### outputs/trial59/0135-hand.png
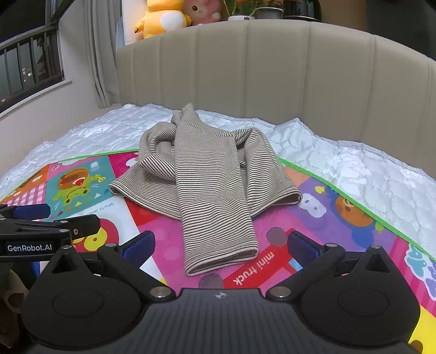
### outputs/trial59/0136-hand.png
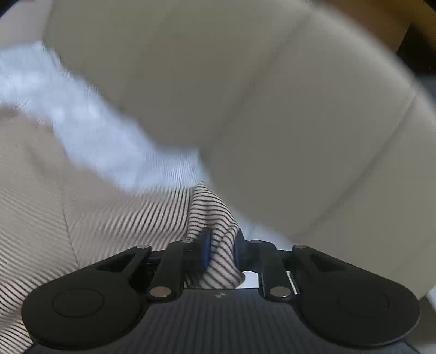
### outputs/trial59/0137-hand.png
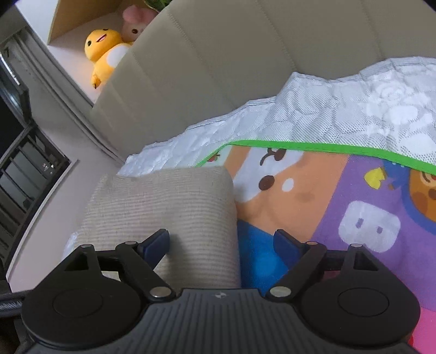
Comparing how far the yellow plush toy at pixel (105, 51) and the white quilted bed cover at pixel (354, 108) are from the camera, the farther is the yellow plush toy.
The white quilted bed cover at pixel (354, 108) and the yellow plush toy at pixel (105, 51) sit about 1028 millimetres from each other.
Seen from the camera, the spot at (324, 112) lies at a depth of 249 millimetres.
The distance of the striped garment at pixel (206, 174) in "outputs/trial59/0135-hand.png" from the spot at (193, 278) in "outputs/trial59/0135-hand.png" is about 173 millimetres.
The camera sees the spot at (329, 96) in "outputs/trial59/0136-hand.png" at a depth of 226 millimetres.
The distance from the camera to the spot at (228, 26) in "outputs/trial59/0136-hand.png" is 239 millimetres.
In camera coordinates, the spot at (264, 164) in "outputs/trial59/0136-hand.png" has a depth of 285 millimetres.
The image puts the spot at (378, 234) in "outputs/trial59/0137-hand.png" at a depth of 112 millimetres.
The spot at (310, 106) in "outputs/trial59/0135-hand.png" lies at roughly 498 millimetres from the camera.
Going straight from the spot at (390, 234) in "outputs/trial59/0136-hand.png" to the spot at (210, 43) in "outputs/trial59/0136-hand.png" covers 416 millimetres.
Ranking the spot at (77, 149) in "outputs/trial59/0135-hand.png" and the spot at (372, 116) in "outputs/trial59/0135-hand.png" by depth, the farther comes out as the spot at (77, 149) in "outputs/trial59/0135-hand.png".
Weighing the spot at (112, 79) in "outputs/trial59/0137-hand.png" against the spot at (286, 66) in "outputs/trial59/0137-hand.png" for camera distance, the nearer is the spot at (286, 66) in "outputs/trial59/0137-hand.png".
